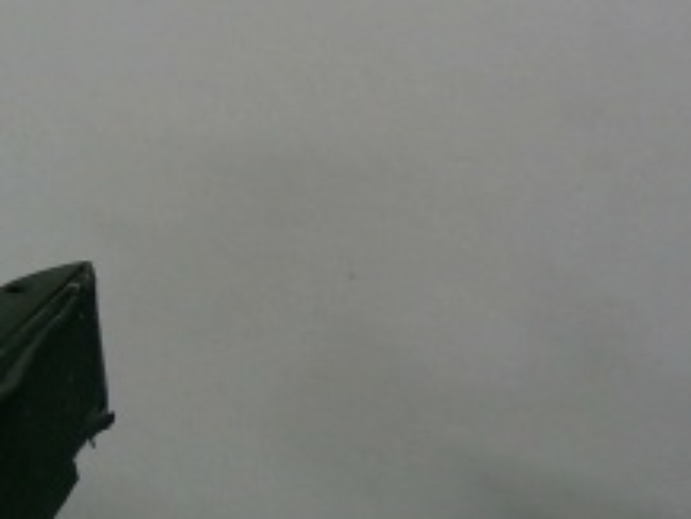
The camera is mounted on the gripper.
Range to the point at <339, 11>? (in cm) 20.9 cm
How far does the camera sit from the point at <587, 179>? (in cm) 17.4 cm
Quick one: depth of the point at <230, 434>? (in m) 0.140 m
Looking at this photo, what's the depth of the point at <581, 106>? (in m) 0.188 m
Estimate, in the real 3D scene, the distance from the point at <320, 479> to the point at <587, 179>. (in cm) 9.9 cm
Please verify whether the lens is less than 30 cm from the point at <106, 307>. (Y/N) Y
